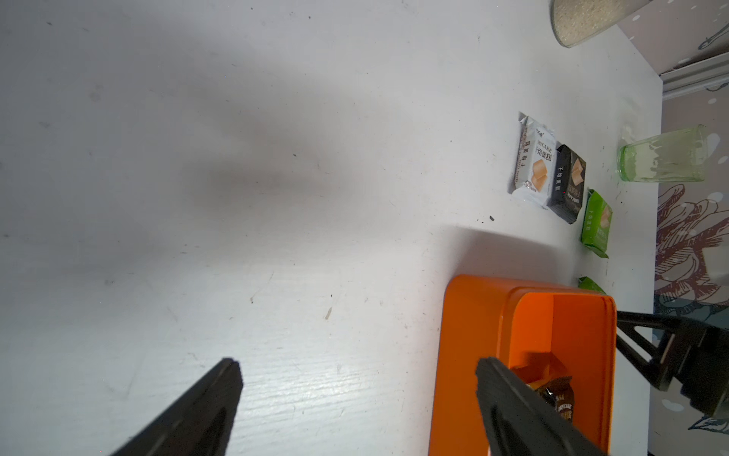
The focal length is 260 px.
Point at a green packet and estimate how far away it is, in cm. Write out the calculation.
Position in the image: (598, 212)
Edge pixels: (594, 252), (599, 195)
Size in pixels = sqrt((599 - 594)^2 + (252 - 195)^2) = 57 px
Actual size ≈ 7.3 cm
Depth = focal length * actual size / size in pixels = 260 * 7.3 / 57 = 33.3 cm
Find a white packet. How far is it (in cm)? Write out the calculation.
Position in the image: (537, 144)
Edge pixels: (531, 200), (541, 123)
Size in pixels = sqrt((541 - 531)^2 + (200 - 123)^2) = 78 px
Actual size ≈ 7.9 cm
Depth = focal length * actual size / size in pixels = 260 * 7.9 / 78 = 26.3 cm
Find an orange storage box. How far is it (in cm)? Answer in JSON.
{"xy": [512, 320], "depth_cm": 17.1}
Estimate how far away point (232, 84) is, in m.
0.148
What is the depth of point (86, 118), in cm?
11.8
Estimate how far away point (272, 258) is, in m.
0.158
